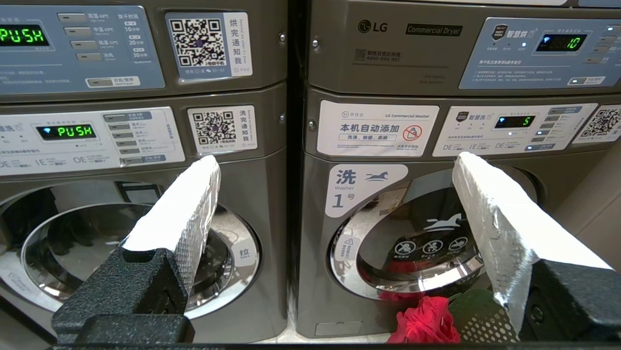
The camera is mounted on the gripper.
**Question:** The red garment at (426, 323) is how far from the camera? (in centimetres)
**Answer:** 89.7 cm

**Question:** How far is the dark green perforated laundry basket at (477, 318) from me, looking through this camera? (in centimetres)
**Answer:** 104.5 cm

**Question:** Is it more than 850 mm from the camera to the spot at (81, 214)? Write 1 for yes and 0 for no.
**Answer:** 0

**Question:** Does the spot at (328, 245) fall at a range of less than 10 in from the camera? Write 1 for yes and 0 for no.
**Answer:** 0

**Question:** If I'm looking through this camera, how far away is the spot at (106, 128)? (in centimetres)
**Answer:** 45.7 cm

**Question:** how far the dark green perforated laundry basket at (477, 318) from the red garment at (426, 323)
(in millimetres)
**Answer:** 276 mm

